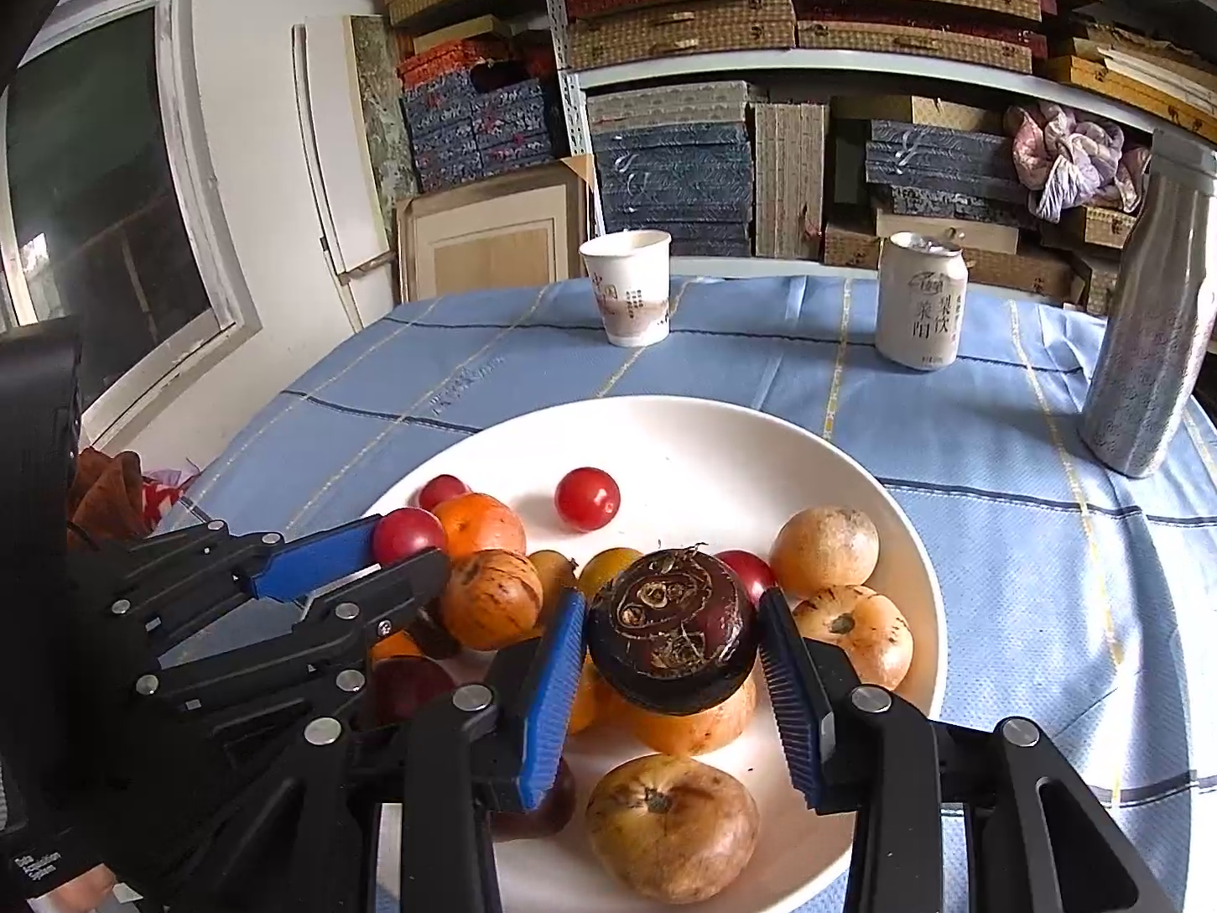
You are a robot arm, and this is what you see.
Query: Can you tell me whether the dark wrinkled fruit located at (673, 639) or the white paper cup located at (626, 263) is smaller in real life?
Result: the dark wrinkled fruit
Query: What depth direction, closer to the camera or farther from it, takes the dark wrinkled fruit located at (673, 639) to the white plate located at (720, 476)?
Result: farther
Query: Suppose the white paper cup located at (626, 263) doesn't move. Would the dark wrinkled fruit located at (673, 639) have to travel farther from the camera or closer to the camera to reach it?
Result: farther
Query: Relative to the photo, should the white paper cup located at (626, 263) be pushed down or up so it arrives at the white plate located at (720, 476)?
Result: down
